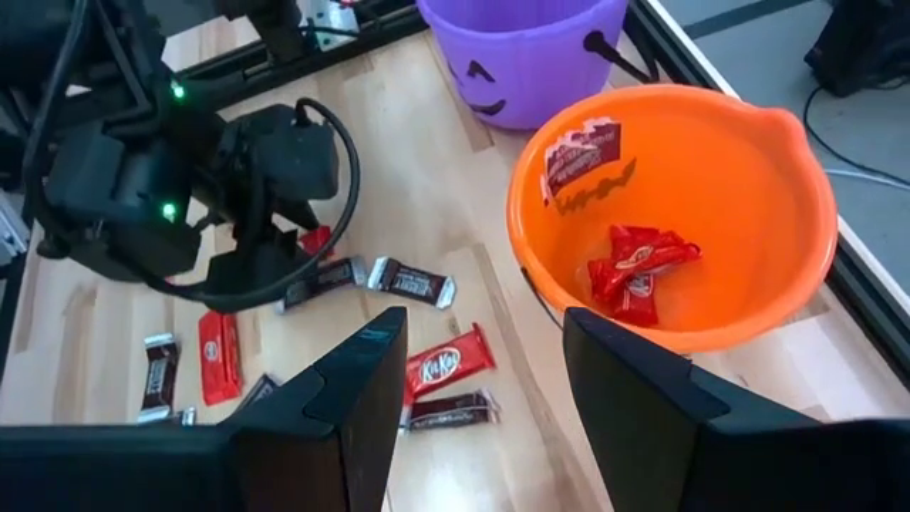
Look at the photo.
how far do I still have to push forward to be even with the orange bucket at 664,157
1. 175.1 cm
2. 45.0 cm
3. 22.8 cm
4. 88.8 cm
3
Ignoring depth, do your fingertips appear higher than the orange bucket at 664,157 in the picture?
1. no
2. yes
1
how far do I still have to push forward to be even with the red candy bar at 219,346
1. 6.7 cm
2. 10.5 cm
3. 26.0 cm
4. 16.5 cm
3
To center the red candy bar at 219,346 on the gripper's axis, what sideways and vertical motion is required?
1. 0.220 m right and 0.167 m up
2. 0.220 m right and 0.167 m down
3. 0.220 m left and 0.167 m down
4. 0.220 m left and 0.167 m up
3
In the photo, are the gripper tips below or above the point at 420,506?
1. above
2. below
1
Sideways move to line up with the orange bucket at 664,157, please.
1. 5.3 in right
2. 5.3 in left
1
